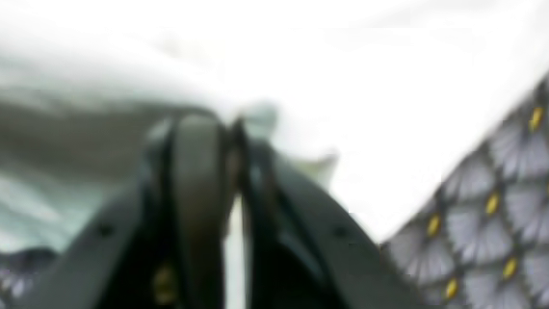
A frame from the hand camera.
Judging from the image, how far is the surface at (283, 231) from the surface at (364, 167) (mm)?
Approximately 133 mm
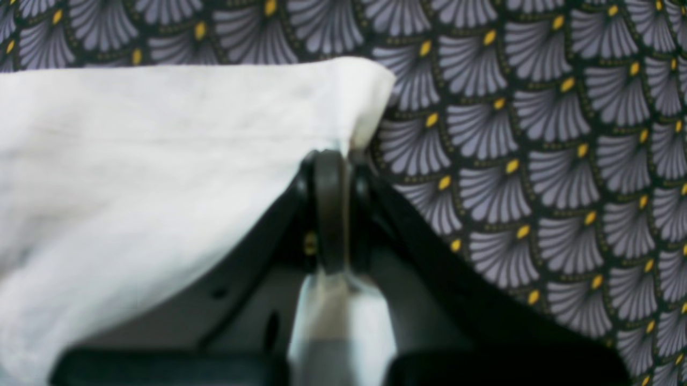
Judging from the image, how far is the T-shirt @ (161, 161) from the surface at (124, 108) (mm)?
Approximately 25 mm
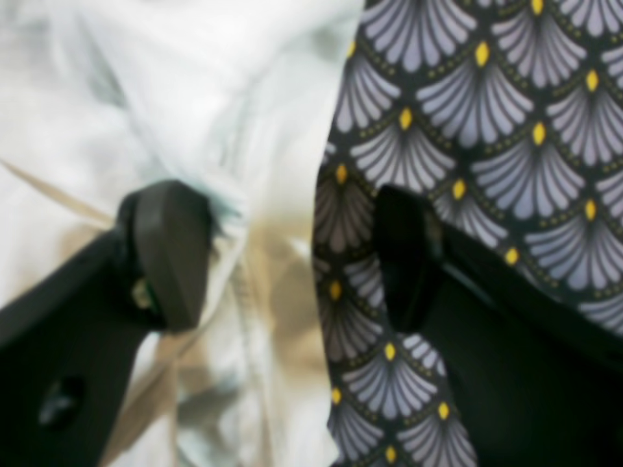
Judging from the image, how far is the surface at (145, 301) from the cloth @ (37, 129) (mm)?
Approximately 60 mm
